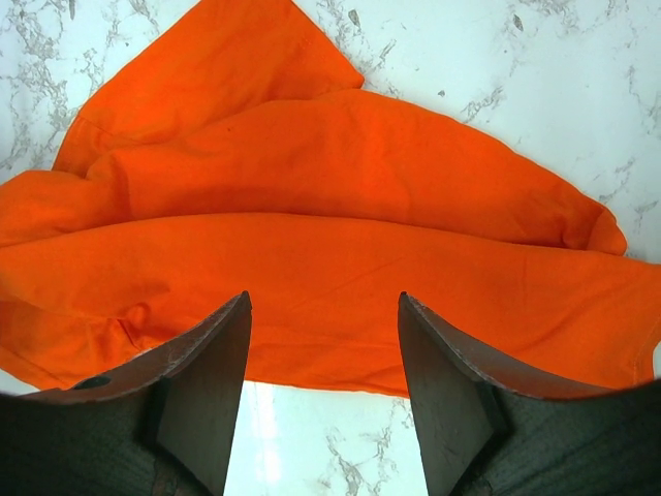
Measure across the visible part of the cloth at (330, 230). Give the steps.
Physical span ≈ 26.5 cm
Endpoints: (327, 388), (334, 48)
Apparent span = sqrt((334 - 327)^2 + (388 - 48)^2) = 340 px
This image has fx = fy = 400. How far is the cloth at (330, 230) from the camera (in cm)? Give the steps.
Distance from the camera = focal length * physical span / apparent span = 400 * 26.5 / 340 = 31.2 cm
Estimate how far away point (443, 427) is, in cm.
9.4
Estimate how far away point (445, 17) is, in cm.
31.8
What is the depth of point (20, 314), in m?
0.337
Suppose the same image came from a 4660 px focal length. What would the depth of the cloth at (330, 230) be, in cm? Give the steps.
Distance from the camera = focal length * physical span / apparent span = 4660 * 26.5 / 340 = 363.2 cm
